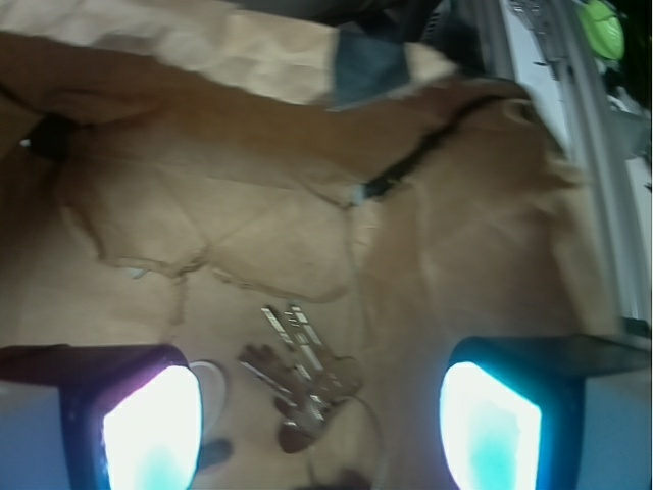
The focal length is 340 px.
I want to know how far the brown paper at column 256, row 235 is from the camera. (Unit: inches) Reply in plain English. The z-distance from the camera to the brown paper at column 256, row 235 is 7.0 inches.
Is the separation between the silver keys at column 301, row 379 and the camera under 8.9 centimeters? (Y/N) N
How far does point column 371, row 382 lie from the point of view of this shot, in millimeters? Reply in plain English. The camera is separated from point column 371, row 382 by 170 millimeters.
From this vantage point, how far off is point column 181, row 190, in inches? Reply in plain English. Point column 181, row 190 lies at roughly 6.8 inches from the camera.
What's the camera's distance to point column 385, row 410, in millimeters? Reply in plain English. The range from the camera to point column 385, row 410 is 166 millimeters.
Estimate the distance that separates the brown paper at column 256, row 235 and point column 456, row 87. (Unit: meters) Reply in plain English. As the crow flies, the brown paper at column 256, row 235 to point column 456, row 87 is 0.120 meters.
